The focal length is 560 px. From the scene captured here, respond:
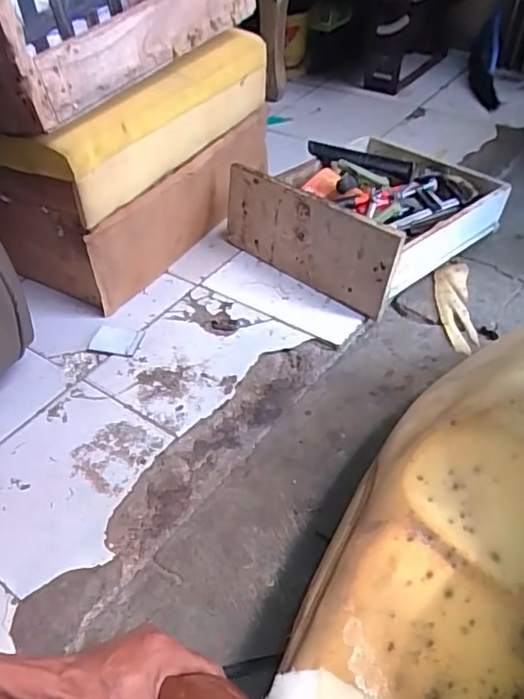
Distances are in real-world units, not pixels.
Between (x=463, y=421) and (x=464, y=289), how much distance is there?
45.3 centimetres

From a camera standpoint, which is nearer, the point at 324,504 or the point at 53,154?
the point at 324,504

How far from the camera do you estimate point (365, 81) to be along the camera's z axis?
5.581 feet

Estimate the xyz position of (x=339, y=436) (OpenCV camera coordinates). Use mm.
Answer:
(108, 128, 802)

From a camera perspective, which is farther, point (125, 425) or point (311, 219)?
point (311, 219)

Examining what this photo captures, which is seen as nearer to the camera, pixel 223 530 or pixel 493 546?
pixel 493 546

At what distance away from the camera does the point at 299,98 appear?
164.8cm

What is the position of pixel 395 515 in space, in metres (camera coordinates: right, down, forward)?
(0.131, 0.167, 0.555)

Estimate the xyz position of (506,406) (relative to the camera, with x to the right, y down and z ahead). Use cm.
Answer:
(27.4, 6.9, 66.6)

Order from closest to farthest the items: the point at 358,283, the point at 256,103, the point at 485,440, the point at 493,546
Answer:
the point at 493,546 → the point at 485,440 → the point at 358,283 → the point at 256,103

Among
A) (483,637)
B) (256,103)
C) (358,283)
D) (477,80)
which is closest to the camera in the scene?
(483,637)

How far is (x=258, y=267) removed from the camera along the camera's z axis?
1087mm

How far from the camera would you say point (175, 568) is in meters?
0.648

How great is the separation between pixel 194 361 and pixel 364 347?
0.278 metres

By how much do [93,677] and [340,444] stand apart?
49.2 cm

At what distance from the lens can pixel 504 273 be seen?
108.0 cm

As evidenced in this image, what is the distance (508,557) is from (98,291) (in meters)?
0.727

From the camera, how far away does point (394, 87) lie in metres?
1.685

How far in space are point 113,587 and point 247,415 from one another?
32.0 cm

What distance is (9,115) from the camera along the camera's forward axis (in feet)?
2.614

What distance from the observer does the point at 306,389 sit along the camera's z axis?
877 mm

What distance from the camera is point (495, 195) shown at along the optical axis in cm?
110.5

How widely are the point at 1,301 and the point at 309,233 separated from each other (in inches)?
20.47
